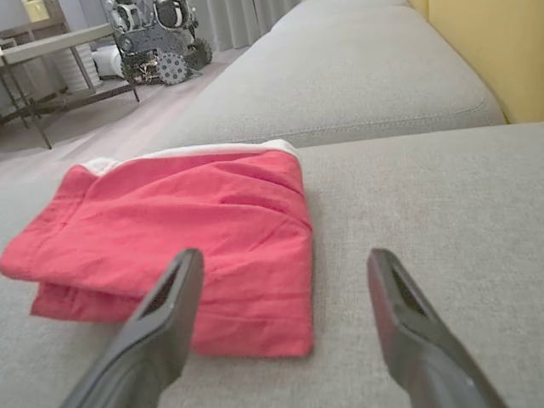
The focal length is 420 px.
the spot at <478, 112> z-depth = 573 mm
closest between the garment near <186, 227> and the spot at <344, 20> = the garment near <186, 227>
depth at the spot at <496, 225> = 247 mm
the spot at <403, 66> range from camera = 695 mm
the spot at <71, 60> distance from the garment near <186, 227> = 3338 mm
